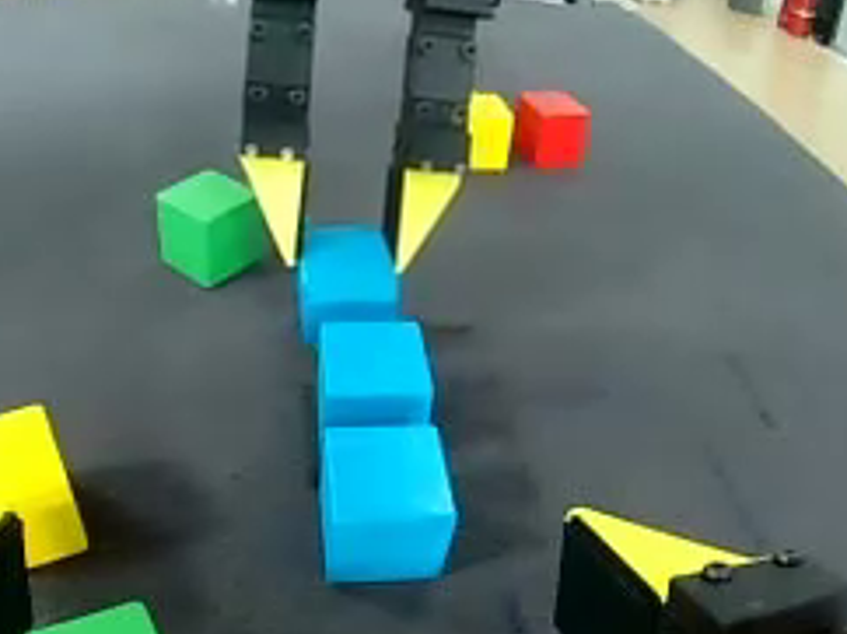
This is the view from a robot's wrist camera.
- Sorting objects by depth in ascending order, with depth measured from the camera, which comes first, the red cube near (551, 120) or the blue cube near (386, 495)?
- the blue cube
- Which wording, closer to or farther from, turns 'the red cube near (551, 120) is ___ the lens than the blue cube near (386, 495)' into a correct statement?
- farther from
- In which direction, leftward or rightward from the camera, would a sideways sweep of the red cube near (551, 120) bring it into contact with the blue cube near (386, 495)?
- leftward
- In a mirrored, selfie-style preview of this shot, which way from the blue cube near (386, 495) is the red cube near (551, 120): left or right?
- left
